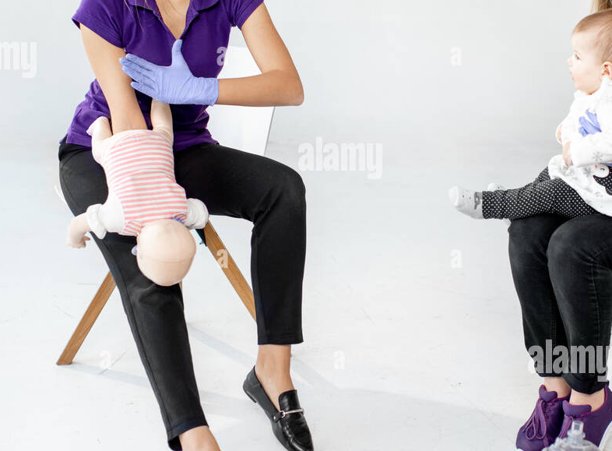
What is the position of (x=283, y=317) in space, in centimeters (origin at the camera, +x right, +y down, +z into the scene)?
(-5, 21, 208)

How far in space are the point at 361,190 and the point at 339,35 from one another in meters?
1.40

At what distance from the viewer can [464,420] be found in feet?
6.97

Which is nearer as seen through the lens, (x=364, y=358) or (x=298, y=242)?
(x=298, y=242)

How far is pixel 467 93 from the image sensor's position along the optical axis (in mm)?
5416

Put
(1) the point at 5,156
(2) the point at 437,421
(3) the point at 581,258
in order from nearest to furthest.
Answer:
(3) the point at 581,258 < (2) the point at 437,421 < (1) the point at 5,156

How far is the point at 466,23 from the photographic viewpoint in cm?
532

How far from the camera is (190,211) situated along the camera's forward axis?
1.91m

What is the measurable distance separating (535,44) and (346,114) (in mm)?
1241

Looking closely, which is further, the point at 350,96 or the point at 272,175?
the point at 350,96

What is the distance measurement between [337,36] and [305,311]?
9.38 ft

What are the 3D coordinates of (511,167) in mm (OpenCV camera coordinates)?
(1112, -315, 4737)

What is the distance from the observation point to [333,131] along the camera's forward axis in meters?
5.39

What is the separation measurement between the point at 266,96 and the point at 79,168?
1.58ft

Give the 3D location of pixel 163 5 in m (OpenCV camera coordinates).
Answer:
(-0.35, -0.55, 2.20)

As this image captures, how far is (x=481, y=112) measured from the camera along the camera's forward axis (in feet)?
17.7

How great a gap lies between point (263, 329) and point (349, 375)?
39 centimetres

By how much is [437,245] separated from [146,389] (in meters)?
1.51

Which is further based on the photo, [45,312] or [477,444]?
[45,312]

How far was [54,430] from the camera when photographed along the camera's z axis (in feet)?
6.84

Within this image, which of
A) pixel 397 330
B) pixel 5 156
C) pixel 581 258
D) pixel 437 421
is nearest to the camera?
pixel 581 258

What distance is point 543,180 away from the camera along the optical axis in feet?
7.04

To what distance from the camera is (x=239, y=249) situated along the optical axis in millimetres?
3359
